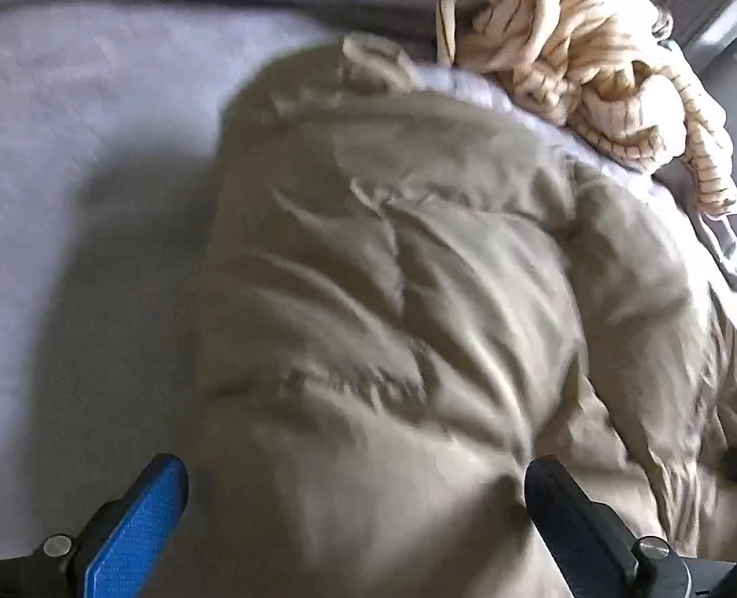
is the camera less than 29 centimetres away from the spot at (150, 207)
Yes

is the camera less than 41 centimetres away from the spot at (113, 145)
Yes

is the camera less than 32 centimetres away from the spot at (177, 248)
Yes

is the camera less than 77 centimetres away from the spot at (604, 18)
Yes

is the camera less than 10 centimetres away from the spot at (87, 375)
No

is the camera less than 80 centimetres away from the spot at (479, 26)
Yes

